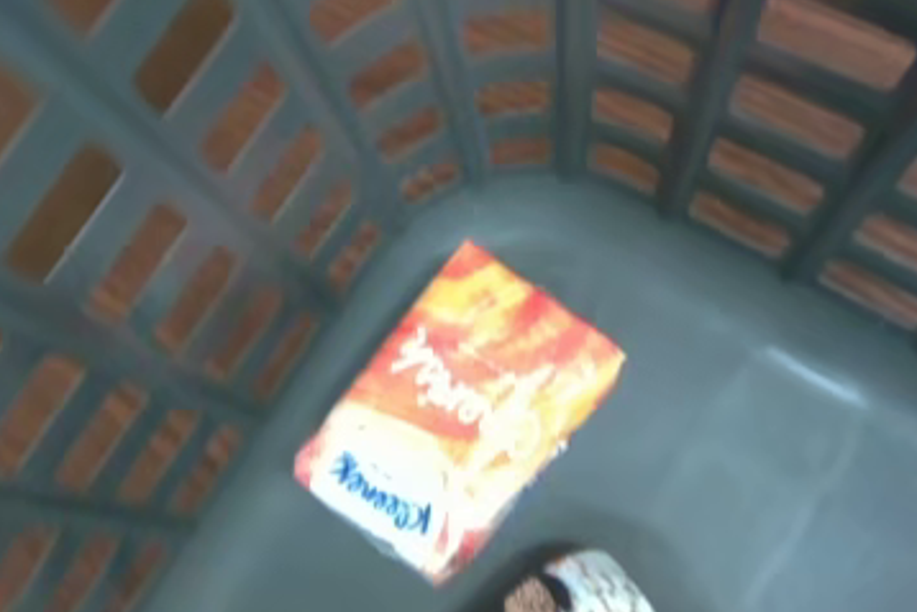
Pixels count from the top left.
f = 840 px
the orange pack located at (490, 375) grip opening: 5.0 centimetres
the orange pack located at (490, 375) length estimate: 7.5 centimetres
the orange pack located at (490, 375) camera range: 20.9 centimetres
